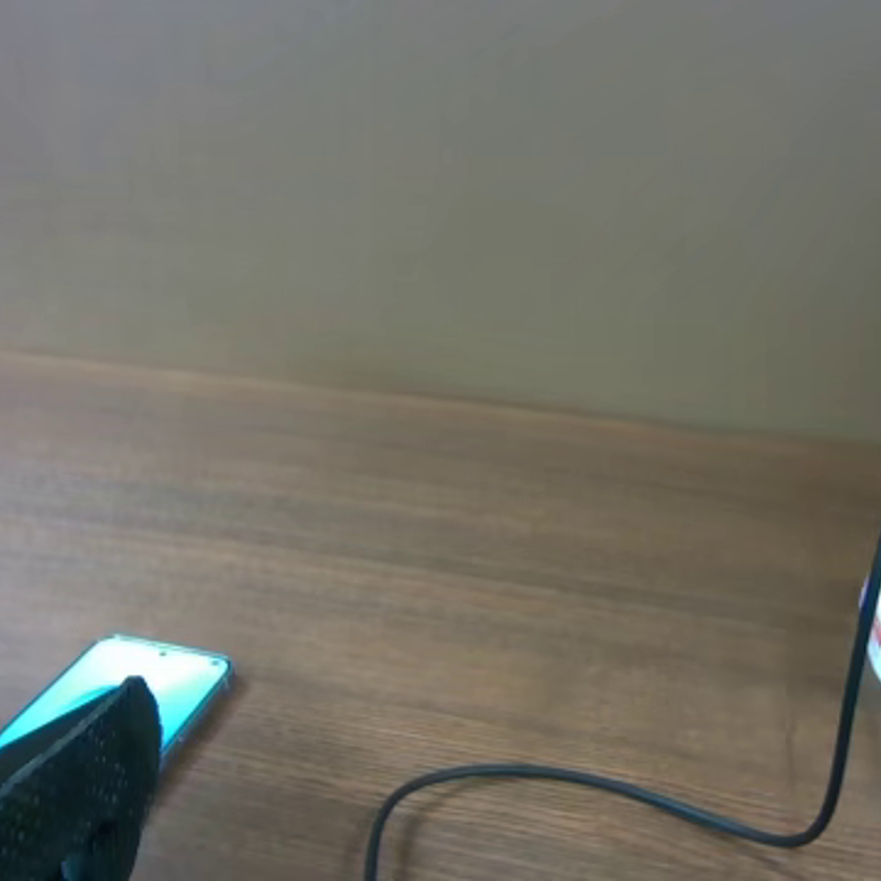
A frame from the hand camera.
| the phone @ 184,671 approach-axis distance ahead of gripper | 20 cm |
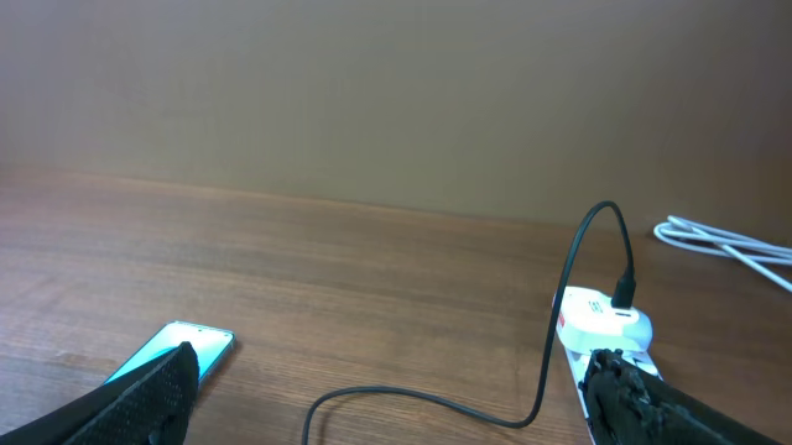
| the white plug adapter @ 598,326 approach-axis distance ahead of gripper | 19 cm |
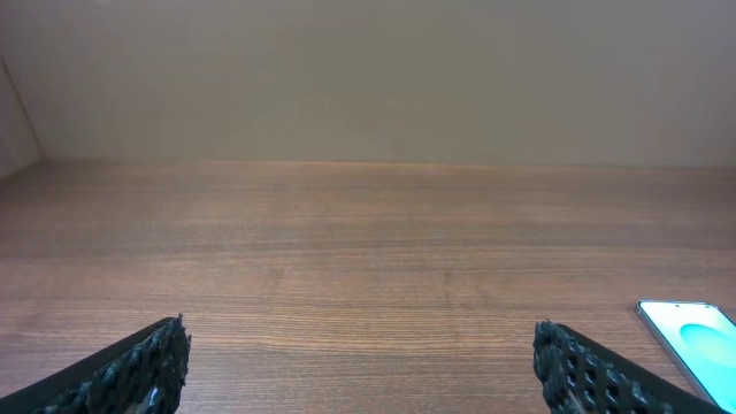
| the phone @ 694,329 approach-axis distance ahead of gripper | 17 cm |
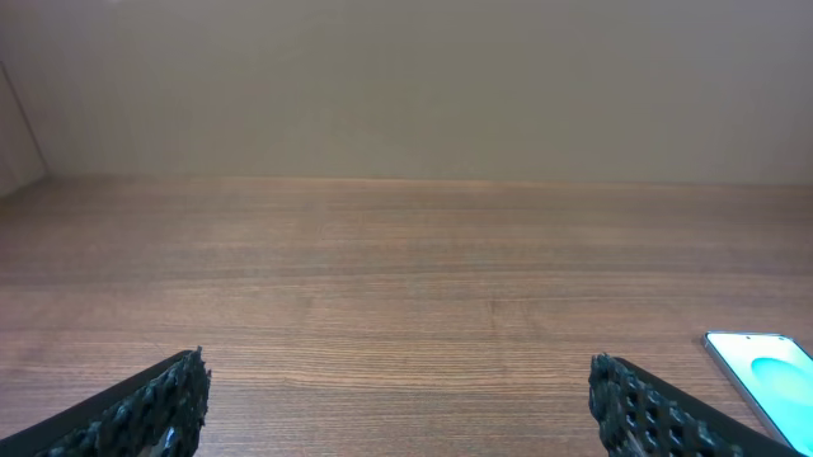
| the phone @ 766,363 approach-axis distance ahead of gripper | 17 cm |
